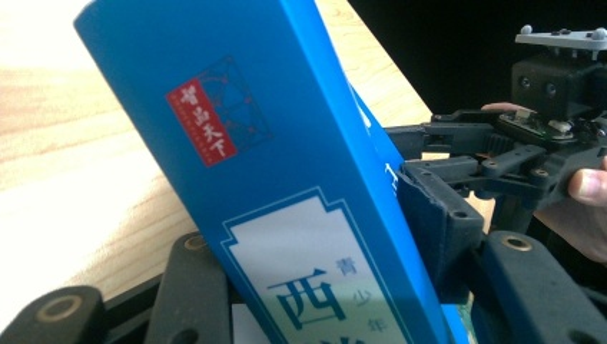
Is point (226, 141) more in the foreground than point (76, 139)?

yes

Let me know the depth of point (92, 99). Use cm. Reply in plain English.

Point (92, 99) has a depth from the camera of 14.4 cm.

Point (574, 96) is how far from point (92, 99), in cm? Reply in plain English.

The distance of point (92, 99) from point (574, 96) is about 25.8 cm.

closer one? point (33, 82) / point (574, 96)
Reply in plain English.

When point (33, 82) and point (574, 96) are compared by distance to the camera, the closer is point (33, 82).

